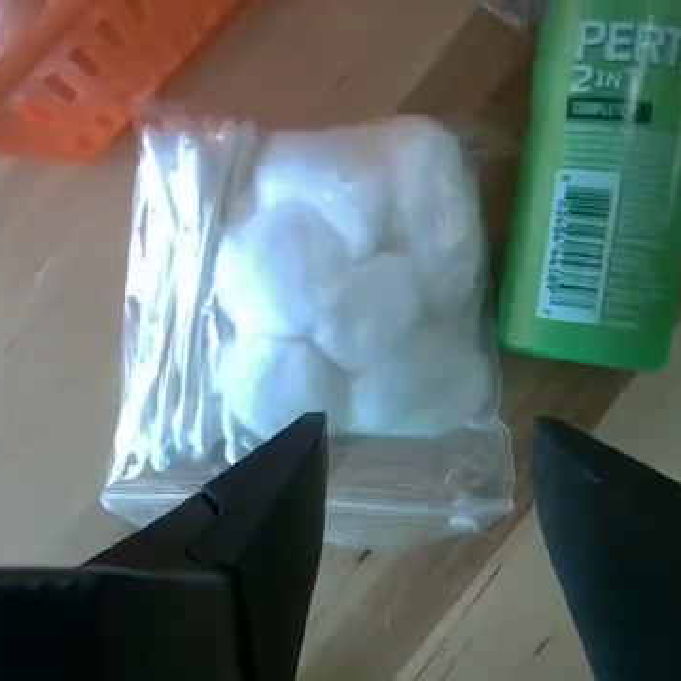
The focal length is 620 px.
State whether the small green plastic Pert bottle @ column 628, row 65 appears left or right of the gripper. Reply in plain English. The lateral correction needed for the small green plastic Pert bottle @ column 628, row 65 is to the right.
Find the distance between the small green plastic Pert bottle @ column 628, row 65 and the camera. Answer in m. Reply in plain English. The z-distance from the camera to the small green plastic Pert bottle @ column 628, row 65 is 0.127 m.
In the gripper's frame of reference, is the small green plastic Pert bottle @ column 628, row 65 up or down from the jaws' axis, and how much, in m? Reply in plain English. In the gripper frame, the vertical correction needed to align with the small green plastic Pert bottle @ column 628, row 65 is 0.067 m up.
